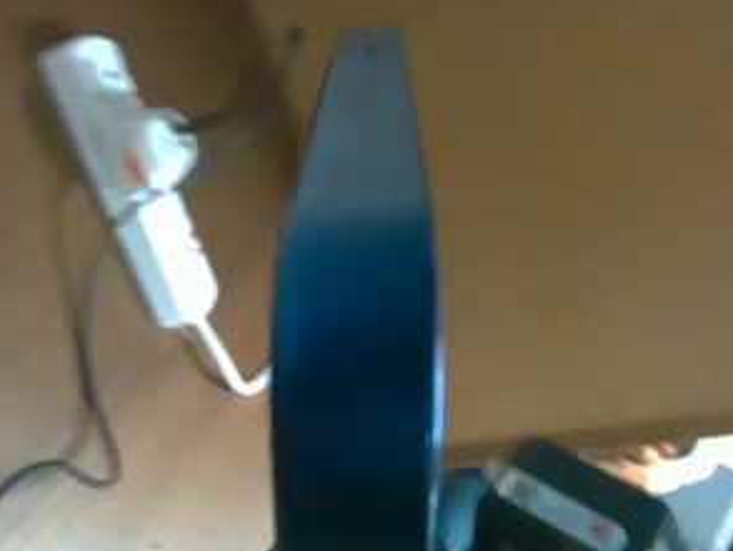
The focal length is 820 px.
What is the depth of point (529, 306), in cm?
93.0
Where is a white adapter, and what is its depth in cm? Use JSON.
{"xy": [136, 154], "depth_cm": 52.2}
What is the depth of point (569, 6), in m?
0.81
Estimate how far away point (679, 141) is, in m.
0.83
